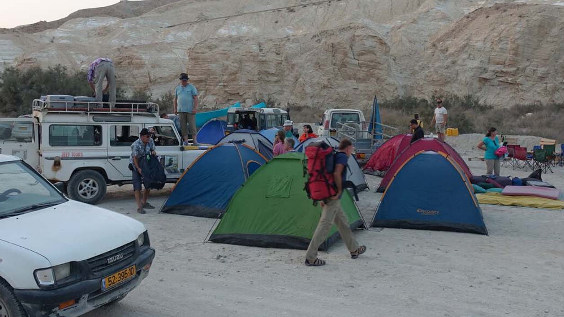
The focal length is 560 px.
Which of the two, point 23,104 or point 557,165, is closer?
point 557,165

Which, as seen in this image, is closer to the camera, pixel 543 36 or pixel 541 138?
pixel 541 138

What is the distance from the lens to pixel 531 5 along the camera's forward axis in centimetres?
4010

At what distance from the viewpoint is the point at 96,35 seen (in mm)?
67103

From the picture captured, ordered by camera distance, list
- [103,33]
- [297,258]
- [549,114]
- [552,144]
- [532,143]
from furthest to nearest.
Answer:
[103,33], [549,114], [532,143], [552,144], [297,258]

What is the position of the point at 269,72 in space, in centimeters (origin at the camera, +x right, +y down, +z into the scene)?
(-101, -689, 4476)

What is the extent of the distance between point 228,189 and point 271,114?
8553 mm

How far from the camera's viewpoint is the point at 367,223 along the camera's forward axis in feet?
33.2

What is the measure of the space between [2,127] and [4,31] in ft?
203

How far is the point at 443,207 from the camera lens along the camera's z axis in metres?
9.61

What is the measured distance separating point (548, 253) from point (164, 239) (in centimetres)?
575

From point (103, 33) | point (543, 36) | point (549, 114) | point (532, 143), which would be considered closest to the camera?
point (532, 143)

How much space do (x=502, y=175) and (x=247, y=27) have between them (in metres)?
48.9

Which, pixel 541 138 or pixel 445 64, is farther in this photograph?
pixel 445 64

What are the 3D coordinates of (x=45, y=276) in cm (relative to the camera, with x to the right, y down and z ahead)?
(-187, 93, 446)

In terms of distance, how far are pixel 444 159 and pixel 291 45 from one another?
1487 inches

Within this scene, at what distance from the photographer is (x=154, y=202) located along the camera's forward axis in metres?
12.2

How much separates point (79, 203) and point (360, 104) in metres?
36.5

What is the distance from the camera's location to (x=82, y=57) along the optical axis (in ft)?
182

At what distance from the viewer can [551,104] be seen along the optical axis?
33627 millimetres

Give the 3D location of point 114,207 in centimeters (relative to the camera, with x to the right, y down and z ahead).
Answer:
(-344, 99, 1154)

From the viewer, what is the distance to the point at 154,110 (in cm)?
1218

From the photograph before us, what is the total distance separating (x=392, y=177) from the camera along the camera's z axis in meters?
10.2
